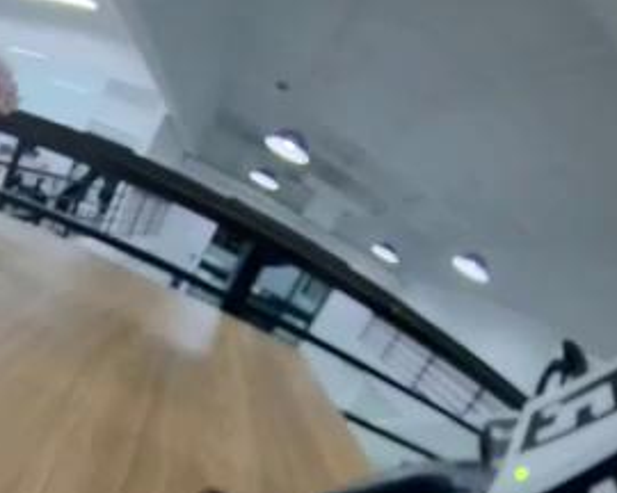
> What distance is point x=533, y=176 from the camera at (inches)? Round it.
163 in, roughly.
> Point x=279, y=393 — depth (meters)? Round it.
Around 0.49 m.
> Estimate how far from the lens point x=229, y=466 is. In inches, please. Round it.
Around 10 in.
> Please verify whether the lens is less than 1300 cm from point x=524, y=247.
yes
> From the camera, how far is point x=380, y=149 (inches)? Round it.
The camera is 203 in from point x=380, y=149.
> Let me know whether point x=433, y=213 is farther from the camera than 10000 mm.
no
